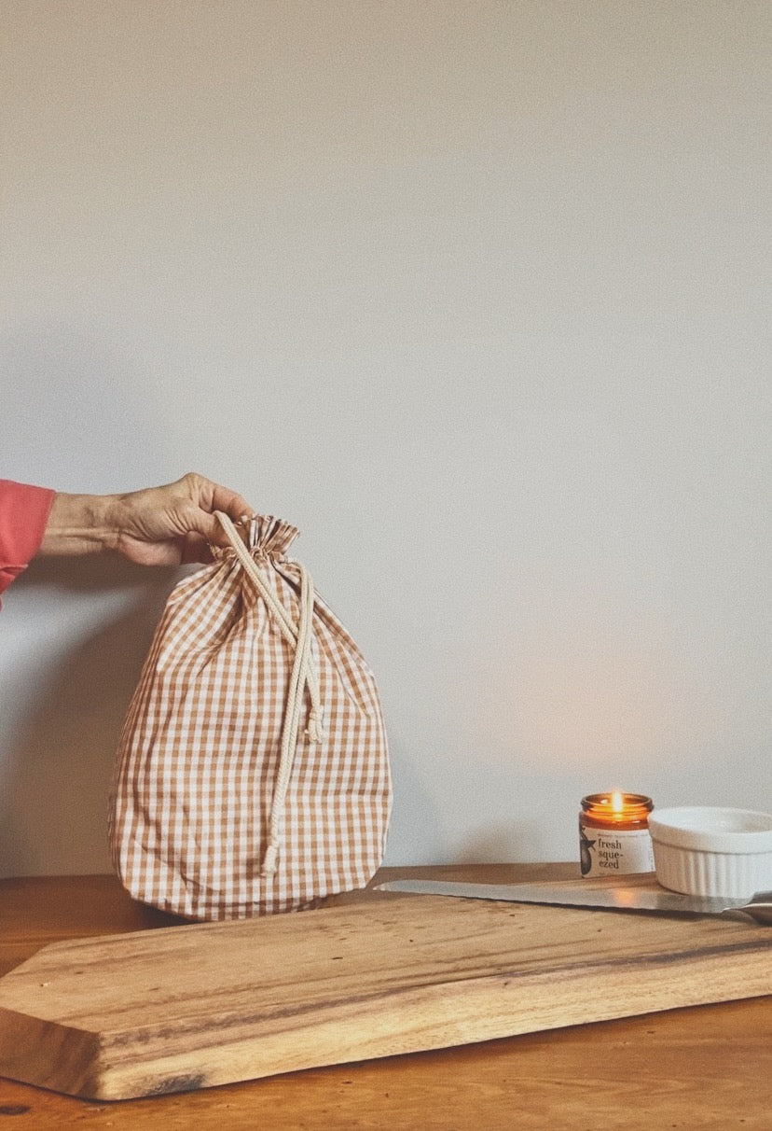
<question>Say the depth of the gingham drawstring bag at (249, 745). I need it in m.</question>
<answer>~1.4m.</answer>
<question>Depth of the glass candle jar at (615, 833) from the viewer, in m?</question>
<answer>~1.5m.</answer>
<question>Need depth of the spot at (89, 465) from the camera. I need it in m.</question>
<answer>~1.6m.</answer>
<question>depth of the spot at (349, 322)
I need it in m.</question>
<answer>~1.6m.</answer>
<question>Estimate how far from the lens the spot at (413, 88) is. I need it in m.</question>
<answer>~1.6m.</answer>
<question>How far do you reckon the gingham drawstring bag at (249, 745) is from the glass candle jar at (615, 833), in m?</question>
<answer>~0.3m.</answer>
<question>How far off is the spot at (359, 165) from whoever took this picture, in m?</question>
<answer>~1.6m.</answer>
